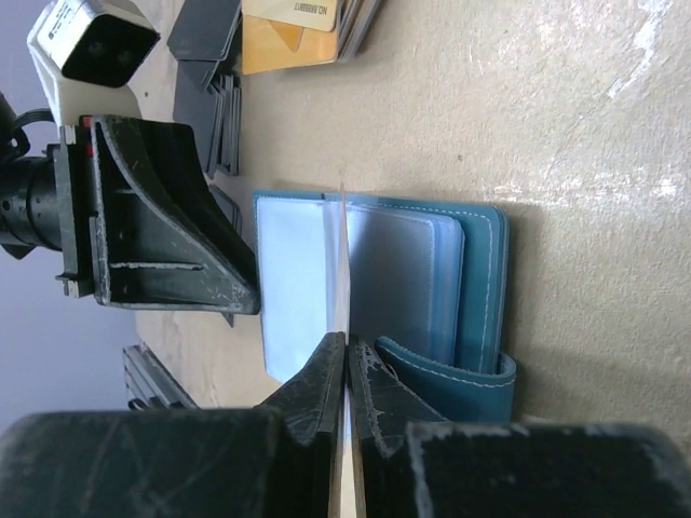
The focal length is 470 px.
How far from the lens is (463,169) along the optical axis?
0.147 meters

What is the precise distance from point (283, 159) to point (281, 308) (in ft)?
0.257

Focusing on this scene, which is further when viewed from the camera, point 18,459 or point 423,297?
point 423,297

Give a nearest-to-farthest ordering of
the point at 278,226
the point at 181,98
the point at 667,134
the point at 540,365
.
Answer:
1. the point at 667,134
2. the point at 540,365
3. the point at 278,226
4. the point at 181,98

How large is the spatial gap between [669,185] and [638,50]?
31 millimetres

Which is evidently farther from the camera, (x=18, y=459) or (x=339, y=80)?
(x=339, y=80)

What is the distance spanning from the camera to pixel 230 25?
0.864ft

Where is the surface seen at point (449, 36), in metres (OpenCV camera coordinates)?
(0.033, -0.070, 0.147)

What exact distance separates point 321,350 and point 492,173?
7.1cm

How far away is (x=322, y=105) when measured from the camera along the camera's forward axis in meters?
0.212

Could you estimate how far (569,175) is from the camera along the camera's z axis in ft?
0.386

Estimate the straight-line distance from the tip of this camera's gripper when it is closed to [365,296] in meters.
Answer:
0.033

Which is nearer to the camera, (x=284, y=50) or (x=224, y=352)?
(x=284, y=50)

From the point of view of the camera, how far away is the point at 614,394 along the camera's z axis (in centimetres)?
11.2

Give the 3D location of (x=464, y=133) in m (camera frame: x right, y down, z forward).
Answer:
(0.037, -0.039, 0.145)

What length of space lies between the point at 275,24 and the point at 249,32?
2.7cm

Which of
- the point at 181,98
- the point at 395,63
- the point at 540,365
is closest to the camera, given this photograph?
the point at 540,365

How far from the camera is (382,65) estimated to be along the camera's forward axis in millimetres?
175

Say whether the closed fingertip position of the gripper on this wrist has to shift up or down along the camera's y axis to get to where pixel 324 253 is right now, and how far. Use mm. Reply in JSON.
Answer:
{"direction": "up", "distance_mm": 31}

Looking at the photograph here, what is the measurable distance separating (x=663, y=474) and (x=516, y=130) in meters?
0.114

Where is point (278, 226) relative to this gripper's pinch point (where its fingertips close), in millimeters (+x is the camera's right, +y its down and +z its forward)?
(-33, -44, 77)

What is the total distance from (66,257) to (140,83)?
0.331 metres

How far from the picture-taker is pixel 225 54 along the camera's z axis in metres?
0.264

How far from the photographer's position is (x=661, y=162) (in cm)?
10.0

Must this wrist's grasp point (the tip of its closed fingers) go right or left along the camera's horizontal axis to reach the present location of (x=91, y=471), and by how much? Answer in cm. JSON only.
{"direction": "left", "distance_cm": 1.8}

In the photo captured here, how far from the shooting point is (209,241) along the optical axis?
252 millimetres

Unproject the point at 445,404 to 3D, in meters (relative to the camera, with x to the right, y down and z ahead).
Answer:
(0.028, 0.040, 0.128)
